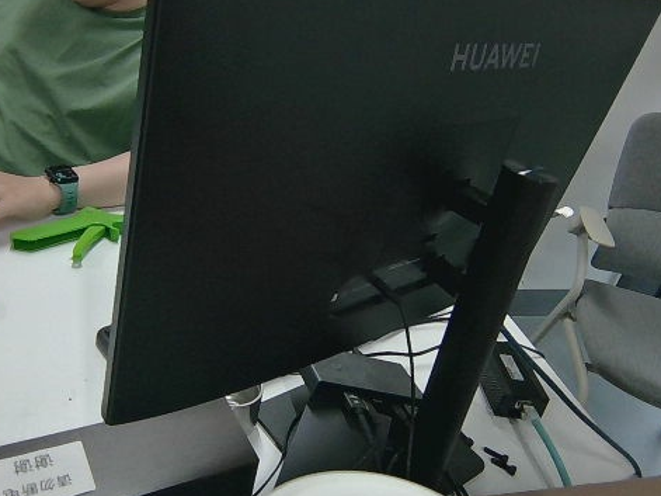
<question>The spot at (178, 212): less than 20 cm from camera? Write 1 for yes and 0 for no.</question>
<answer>0</answer>
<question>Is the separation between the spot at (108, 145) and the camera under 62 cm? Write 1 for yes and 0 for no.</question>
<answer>0</answer>
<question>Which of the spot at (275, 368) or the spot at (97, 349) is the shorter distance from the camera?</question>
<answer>The spot at (275, 368)</answer>
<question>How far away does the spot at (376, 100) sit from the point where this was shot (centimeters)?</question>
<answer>Around 40.8 cm</answer>
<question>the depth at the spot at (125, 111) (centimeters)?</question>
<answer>Around 113.5 cm</answer>
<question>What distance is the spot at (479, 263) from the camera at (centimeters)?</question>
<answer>Around 48.9 cm</answer>
